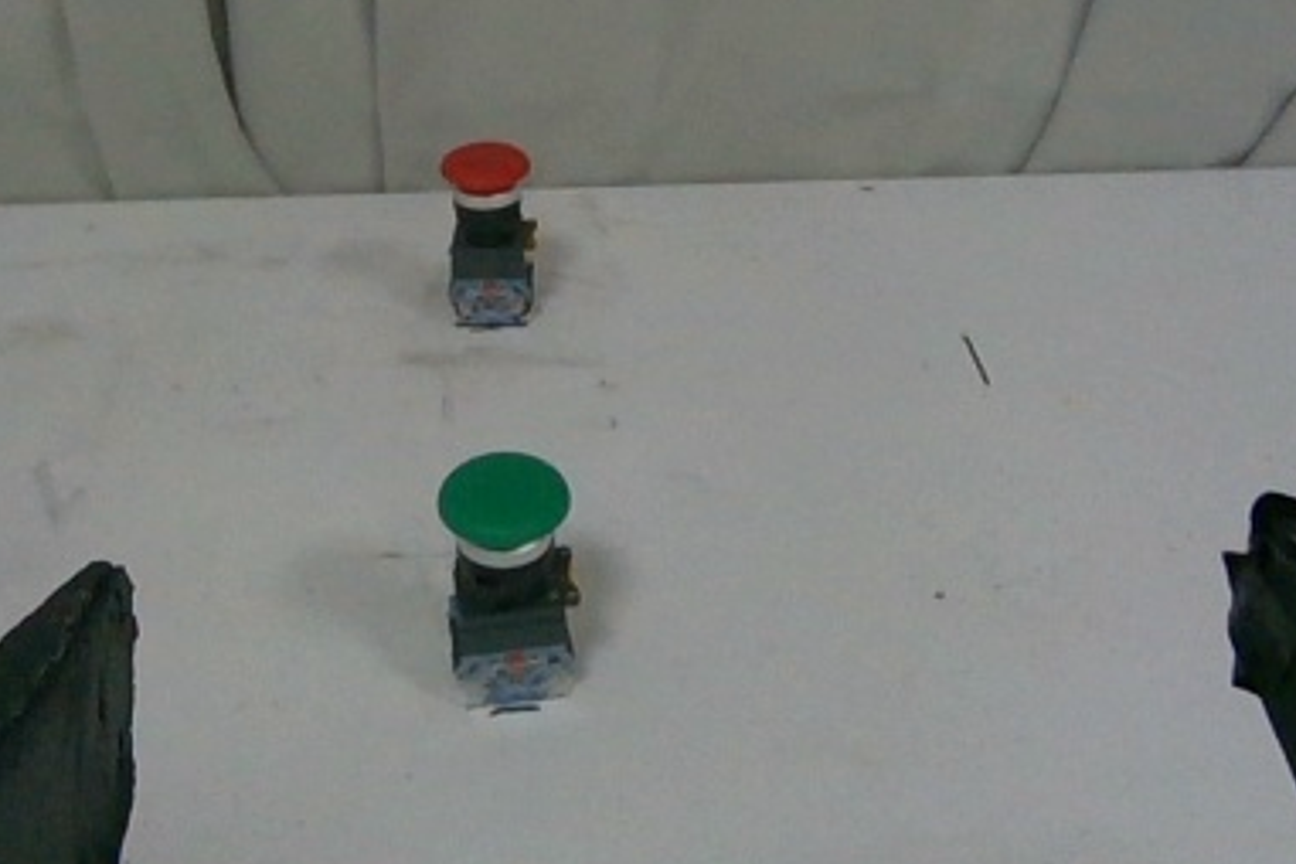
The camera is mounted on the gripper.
Which has less clearance from the photo's bottom edge, the green button at 505,501 or the red-capped button at 491,164?
Answer:
the green button
In a re-render with exponential distance fog, which would show weaker contrast, the green button at 505,501 or the red-capped button at 491,164?
Answer:
the red-capped button
